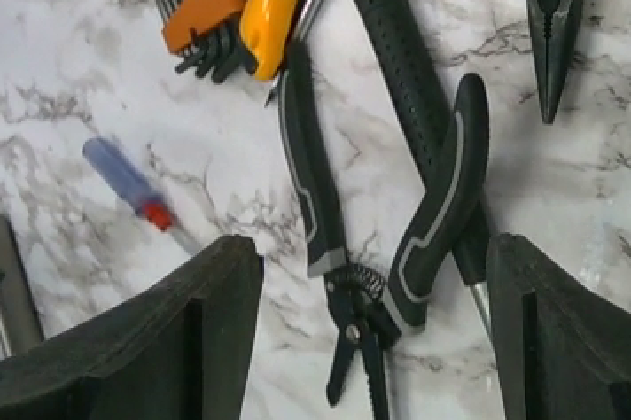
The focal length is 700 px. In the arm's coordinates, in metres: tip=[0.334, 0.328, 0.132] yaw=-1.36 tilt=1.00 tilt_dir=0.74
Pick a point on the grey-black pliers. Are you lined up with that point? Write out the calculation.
Grey-black pliers: at (321, 222)
Where the gripper would land, going straight down: (592, 201)
Gap right in the picture ≈ -0.116 m
Gap up in the picture ≈ -0.014 m
Picture right, in the arm's axes = (cos(yaw), sin(yaw)) = (cos(-1.36), sin(-1.36)) = (0.209, -0.978)
Picture up, in the arm's axes = (-sin(yaw), cos(yaw)) = (0.978, 0.209)
Move = gap right · picture right + gap up · picture up = -0.116 · (0.209, -0.978) + (-0.014) · (0.978, 0.209) = (-0.038, 0.111) m
Target = tip + move = (0.334, 0.328) + (-0.038, 0.111) = (0.296, 0.439) m
Length of the move = √((-0.038)² + 0.111²) = 0.117 m
Lined up (within 0.02 m)? 0.117 ≥ 0.02, so no
